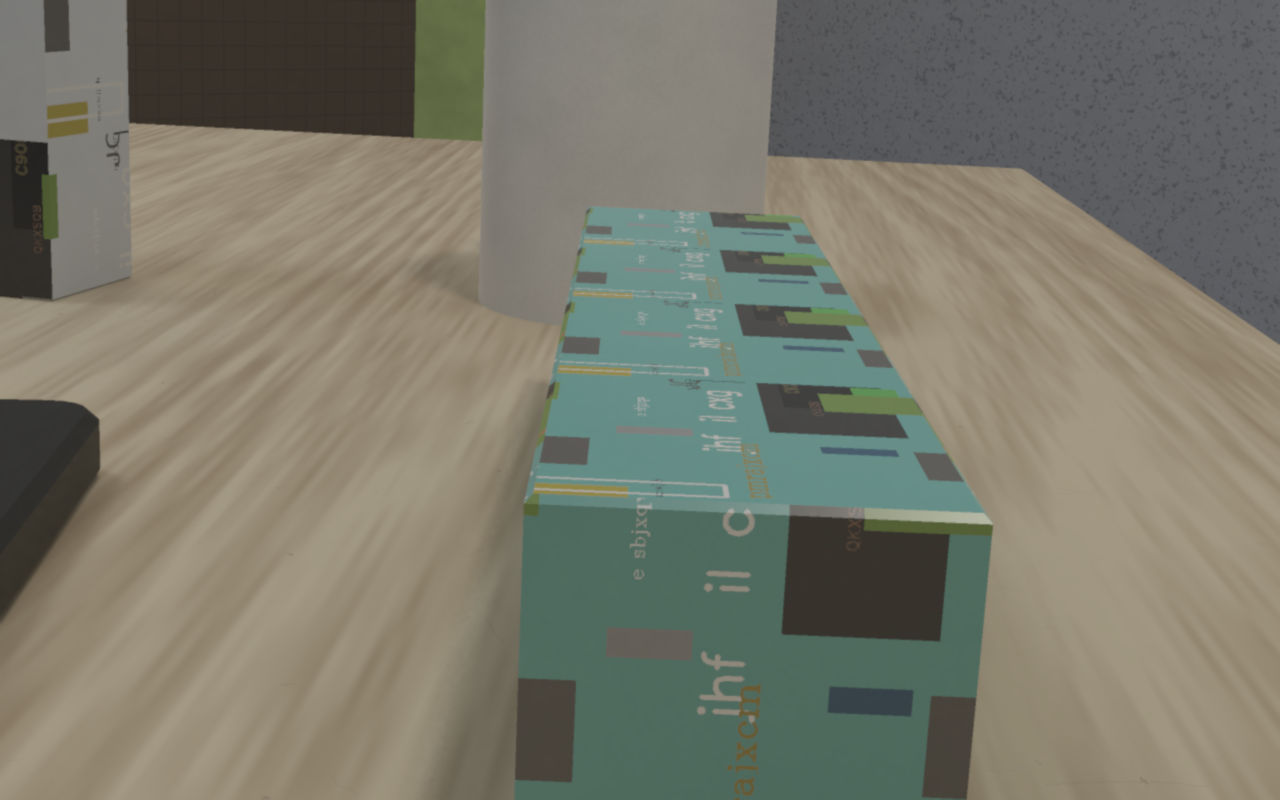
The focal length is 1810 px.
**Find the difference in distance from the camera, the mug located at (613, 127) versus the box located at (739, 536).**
Around 10.6in, I think.

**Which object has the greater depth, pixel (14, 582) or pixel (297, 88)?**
Pixel (297, 88) is more distant.

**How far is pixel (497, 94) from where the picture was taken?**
Close to 17.9in.

